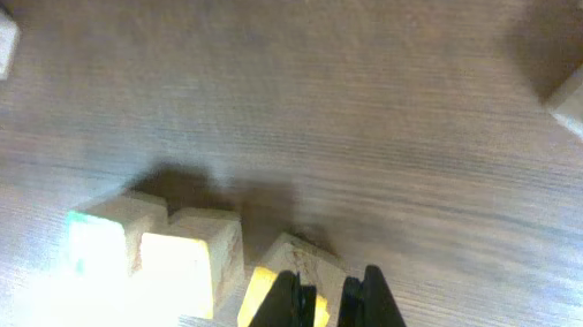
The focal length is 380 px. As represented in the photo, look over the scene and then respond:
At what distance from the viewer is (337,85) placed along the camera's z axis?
147 millimetres

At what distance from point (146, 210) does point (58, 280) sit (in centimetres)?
10.0

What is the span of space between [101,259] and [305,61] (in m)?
0.124

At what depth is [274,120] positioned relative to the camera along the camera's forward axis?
0.522 feet

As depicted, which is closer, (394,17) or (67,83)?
(394,17)

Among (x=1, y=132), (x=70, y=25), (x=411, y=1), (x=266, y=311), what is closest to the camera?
(x=266, y=311)

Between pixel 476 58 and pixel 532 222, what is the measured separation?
0.066 meters

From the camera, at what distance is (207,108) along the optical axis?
16.8 cm

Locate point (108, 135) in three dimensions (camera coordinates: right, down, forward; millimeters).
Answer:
(-90, -14, 188)

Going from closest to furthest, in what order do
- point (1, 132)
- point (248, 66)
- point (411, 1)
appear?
1. point (411, 1)
2. point (248, 66)
3. point (1, 132)

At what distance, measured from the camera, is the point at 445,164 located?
14.2cm

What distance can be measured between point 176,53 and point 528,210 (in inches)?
6.19

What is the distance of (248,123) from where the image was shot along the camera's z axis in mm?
163

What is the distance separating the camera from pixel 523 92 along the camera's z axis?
12.8 centimetres

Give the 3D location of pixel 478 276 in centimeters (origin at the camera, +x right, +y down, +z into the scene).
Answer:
(7.6, 4.6, 14.9)

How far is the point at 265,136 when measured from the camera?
0.162 m

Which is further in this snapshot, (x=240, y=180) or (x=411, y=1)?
(x=240, y=180)

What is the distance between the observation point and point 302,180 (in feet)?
0.533

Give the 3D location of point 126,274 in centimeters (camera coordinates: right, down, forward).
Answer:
(-7.2, 4.9, 16.7)

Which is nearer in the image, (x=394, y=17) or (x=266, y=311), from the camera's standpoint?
(x=266, y=311)

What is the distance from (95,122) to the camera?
0.189m

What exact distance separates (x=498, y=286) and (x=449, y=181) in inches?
1.89

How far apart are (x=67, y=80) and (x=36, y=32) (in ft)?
0.090
